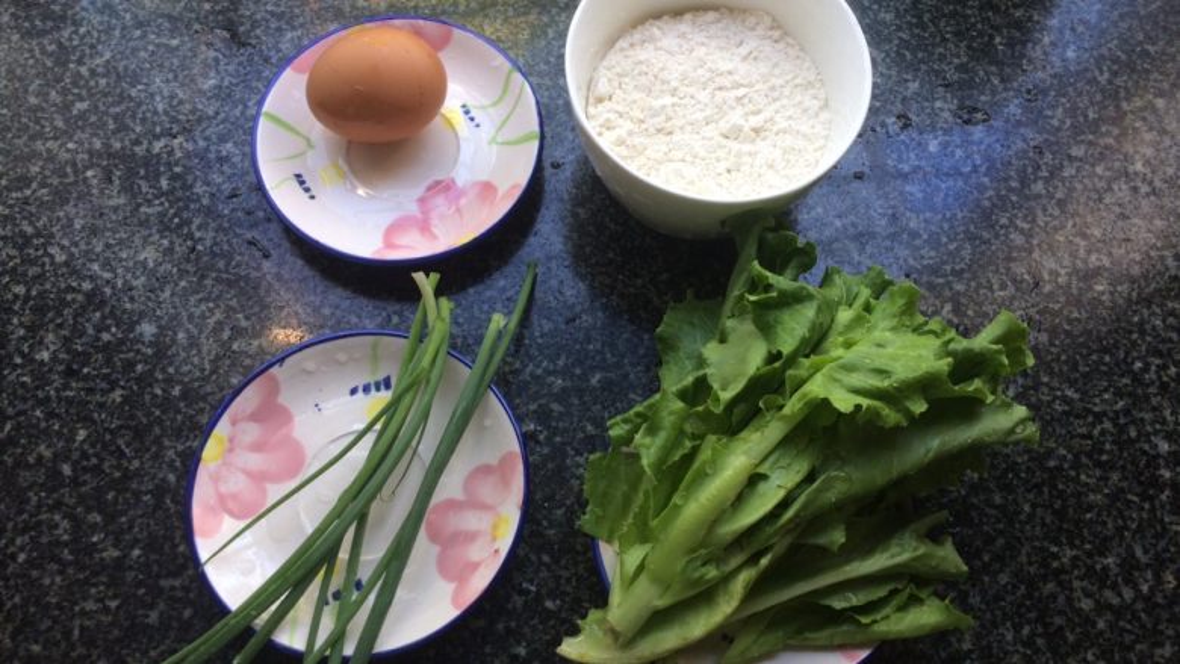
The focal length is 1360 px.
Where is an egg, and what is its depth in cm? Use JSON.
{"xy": [377, 85], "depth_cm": 55.4}
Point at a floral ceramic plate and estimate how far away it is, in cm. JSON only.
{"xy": [316, 431], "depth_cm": 54.8}
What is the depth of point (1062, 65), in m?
0.635
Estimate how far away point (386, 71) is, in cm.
55.4
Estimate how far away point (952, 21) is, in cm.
63.8
